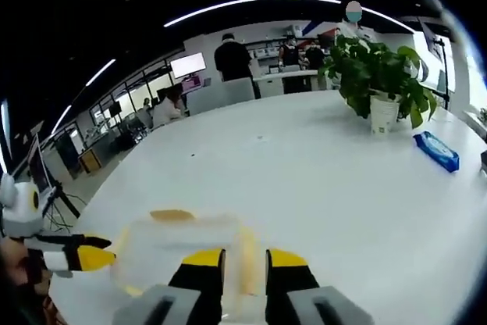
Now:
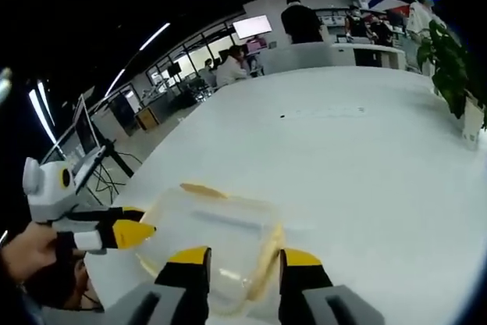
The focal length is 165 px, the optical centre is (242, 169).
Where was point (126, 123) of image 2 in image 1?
[71, 165]
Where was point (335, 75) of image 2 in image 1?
[250, 109]
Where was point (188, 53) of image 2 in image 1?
[129, 91]
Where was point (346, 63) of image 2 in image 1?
[274, 93]
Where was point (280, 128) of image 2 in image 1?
[190, 165]
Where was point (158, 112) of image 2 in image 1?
[100, 155]
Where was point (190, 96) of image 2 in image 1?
[129, 137]
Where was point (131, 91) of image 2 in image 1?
[75, 130]
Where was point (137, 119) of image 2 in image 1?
[81, 161]
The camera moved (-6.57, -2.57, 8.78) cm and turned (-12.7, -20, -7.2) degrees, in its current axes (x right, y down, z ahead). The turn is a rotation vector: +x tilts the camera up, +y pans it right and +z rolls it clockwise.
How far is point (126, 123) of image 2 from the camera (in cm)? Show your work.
Same point in image 1: (71, 165)
Lens distortion: too large to triangulate
Depth by eye: about 425.9 cm
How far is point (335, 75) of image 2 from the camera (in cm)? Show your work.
Same point in image 1: (250, 109)
Lens distortion: too large to triangulate
Depth by eye: about 54.8 cm
